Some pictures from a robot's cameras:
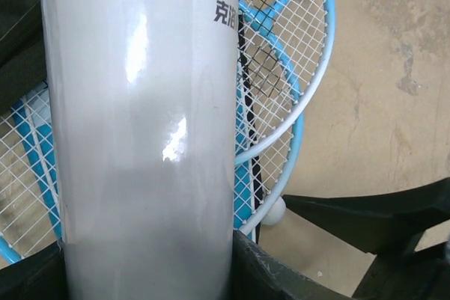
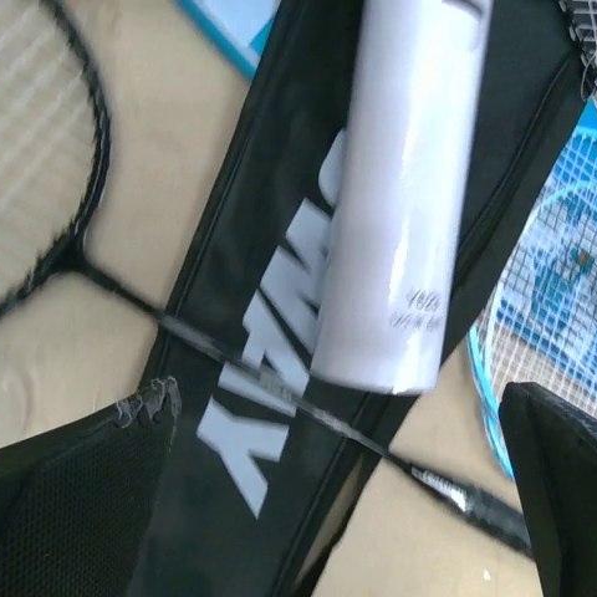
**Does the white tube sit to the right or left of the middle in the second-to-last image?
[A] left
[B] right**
A

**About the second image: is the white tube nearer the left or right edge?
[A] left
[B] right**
B

